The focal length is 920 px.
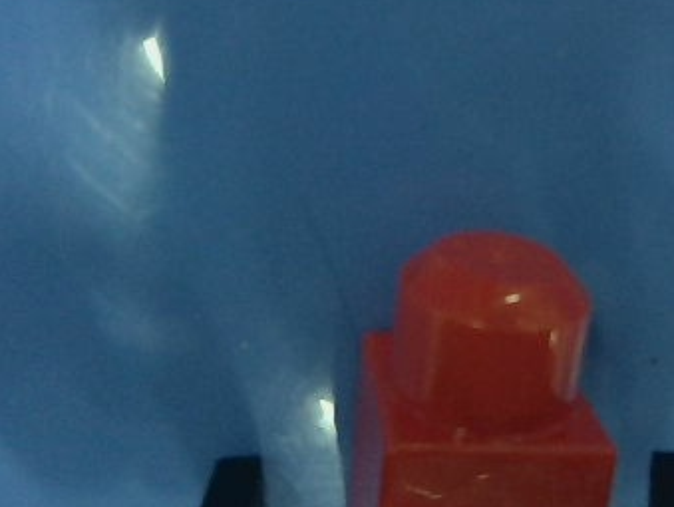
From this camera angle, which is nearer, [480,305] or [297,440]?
[480,305]

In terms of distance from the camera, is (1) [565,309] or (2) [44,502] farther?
(2) [44,502]

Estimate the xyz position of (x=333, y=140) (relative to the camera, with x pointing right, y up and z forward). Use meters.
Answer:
(-0.001, 0.017, 0.137)

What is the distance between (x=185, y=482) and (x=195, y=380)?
1.9 centimetres

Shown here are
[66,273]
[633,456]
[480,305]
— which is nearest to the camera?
[480,305]

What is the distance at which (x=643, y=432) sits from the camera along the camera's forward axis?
0.532ft

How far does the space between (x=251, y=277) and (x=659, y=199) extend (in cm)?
6.6

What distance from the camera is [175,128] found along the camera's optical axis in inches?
5.30

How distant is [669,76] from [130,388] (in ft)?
0.319

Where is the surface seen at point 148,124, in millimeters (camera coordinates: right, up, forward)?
(-27, 19, 134)

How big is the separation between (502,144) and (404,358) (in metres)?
0.036

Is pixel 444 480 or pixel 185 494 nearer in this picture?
pixel 444 480

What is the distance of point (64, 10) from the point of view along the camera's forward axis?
12.7 centimetres

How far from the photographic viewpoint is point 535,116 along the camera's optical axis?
0.453 feet

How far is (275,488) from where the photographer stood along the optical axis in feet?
0.527

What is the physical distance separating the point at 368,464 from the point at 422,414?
0.58 inches

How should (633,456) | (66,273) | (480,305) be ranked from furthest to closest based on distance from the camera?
(633,456), (66,273), (480,305)

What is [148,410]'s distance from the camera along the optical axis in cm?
15.3

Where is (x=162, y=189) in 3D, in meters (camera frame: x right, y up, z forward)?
(-0.026, 0.010, 0.138)

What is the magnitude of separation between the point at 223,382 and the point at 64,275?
3.0 centimetres

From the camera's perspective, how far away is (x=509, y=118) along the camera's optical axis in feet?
0.452

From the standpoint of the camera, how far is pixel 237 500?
143 mm

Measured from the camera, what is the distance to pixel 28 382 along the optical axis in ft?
0.488
